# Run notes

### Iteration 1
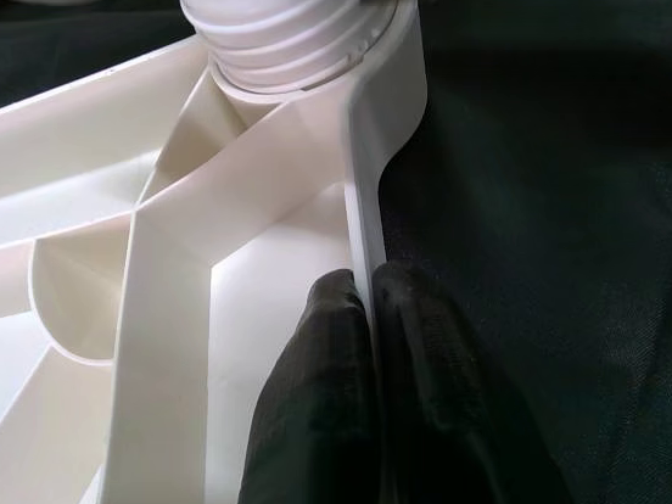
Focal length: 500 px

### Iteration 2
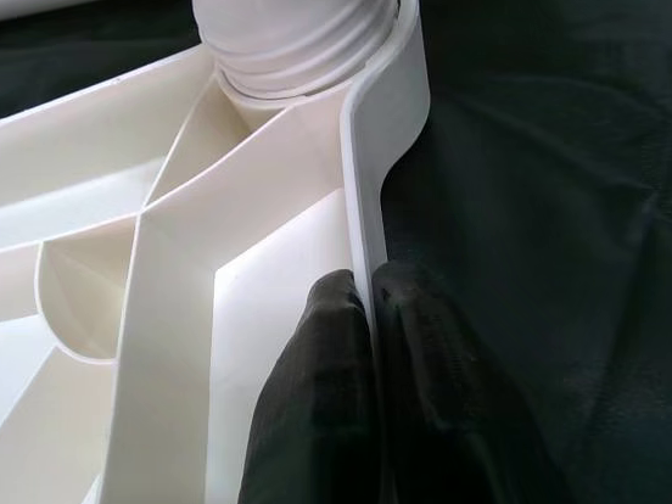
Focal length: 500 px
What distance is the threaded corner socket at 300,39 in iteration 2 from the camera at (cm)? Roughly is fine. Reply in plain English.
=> The camera's distance to the threaded corner socket at 300,39 in iteration 2 comes out to 12 centimeters.
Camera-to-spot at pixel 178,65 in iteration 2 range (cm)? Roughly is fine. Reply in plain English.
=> From the lens, the spot at pixel 178,65 in iteration 2 is about 16 centimeters away.
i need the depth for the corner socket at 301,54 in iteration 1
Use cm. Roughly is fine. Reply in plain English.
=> The corner socket at 301,54 in iteration 1 has a depth from the camera of 11 centimeters.
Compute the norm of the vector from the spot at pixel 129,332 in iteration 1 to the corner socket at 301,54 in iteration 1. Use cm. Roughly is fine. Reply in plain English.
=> Measured in 3D, the distance from the spot at pixel 129,332 in iteration 1 to the corner socket at 301,54 in iteration 1 is 8 centimeters.
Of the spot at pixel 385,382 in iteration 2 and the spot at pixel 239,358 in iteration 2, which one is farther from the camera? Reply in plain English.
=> For the spot at pixel 239,358 in iteration 2 versus the spot at pixel 385,382 in iteration 2, the deeper object is the spot at pixel 239,358 in iteration 2.
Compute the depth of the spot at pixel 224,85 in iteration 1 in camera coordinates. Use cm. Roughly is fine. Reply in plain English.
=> In camera coordinates, the spot at pixel 224,85 in iteration 1 has a depth of 13 centimeters.
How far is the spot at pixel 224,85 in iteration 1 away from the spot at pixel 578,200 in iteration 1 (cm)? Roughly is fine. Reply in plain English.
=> Straight-line distance, the spot at pixel 224,85 in iteration 1 to the spot at pixel 578,200 in iteration 1: 10 centimeters.
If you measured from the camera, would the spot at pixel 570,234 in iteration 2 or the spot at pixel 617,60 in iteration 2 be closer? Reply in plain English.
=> The nearer to the camera, of the spot at pixel 570,234 in iteration 2 and the spot at pixel 617,60 in iteration 2, is the spot at pixel 570,234 in iteration 2.
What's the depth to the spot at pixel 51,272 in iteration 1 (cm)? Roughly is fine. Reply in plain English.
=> The camera's distance to the spot at pixel 51,272 in iteration 1 comes out to 14 centimeters.
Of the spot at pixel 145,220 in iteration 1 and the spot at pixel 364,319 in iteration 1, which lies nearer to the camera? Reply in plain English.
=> From the camera's viewpoint, the closer of the spot at pixel 145,220 in iteration 1 and the spot at pixel 364,319 in iteration 1 is the spot at pixel 364,319 in iteration 1.
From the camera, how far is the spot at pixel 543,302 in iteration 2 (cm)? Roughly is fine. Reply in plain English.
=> Along the camera's viewing axis, the spot at pixel 543,302 in iteration 2 is 12 centimeters out.
